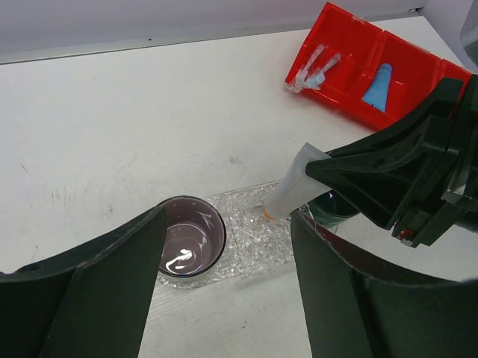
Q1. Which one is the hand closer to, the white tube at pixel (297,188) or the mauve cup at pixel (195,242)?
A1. white tube

